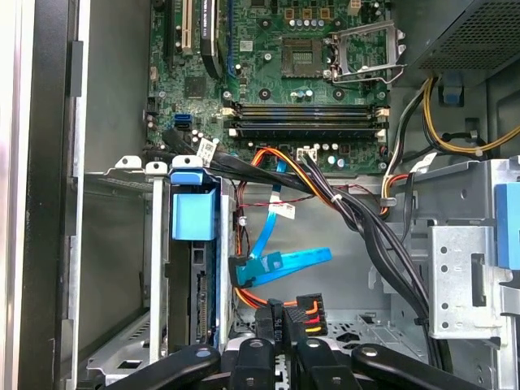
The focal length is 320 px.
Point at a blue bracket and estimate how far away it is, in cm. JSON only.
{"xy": [506, 192], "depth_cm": 16.6}
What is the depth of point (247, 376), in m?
0.088
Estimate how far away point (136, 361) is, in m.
0.195
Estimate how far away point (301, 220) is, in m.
0.338
